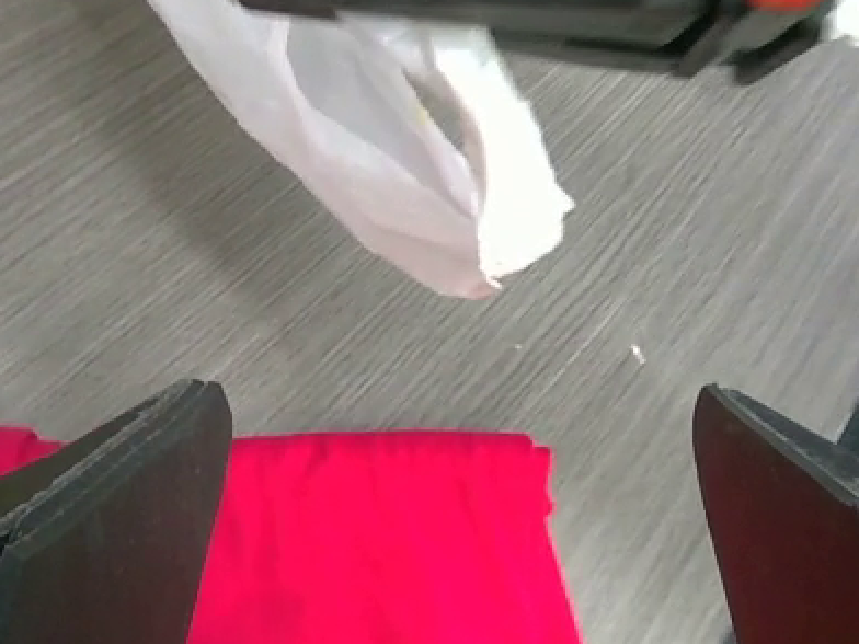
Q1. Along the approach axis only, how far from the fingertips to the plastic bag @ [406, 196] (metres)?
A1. 0.052 metres

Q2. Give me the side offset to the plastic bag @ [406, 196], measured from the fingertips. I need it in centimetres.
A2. left by 1.2 centimetres

